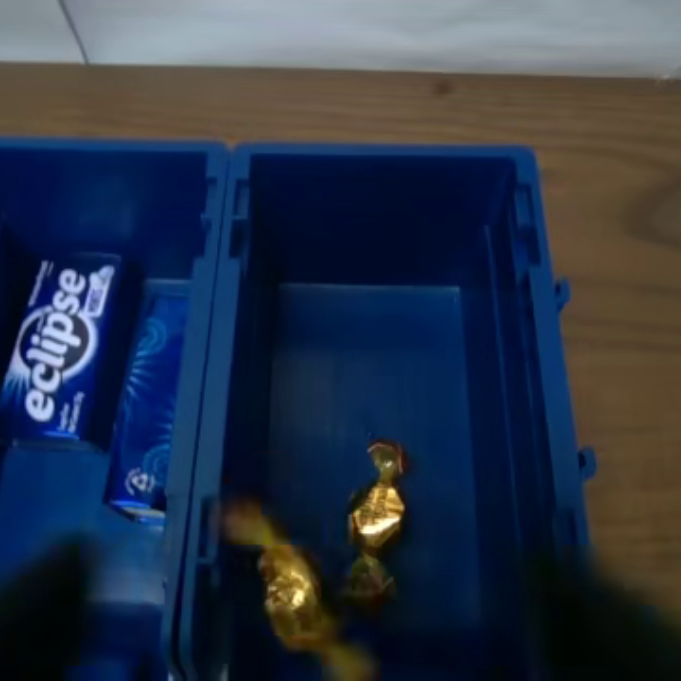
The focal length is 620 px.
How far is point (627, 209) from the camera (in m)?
0.295
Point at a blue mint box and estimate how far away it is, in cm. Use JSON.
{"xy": [152, 386], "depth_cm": 21.4}
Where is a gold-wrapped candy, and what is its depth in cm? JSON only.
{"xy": [379, 509], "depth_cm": 22.5}
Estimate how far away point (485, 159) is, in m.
0.204
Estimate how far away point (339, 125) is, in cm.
31.7
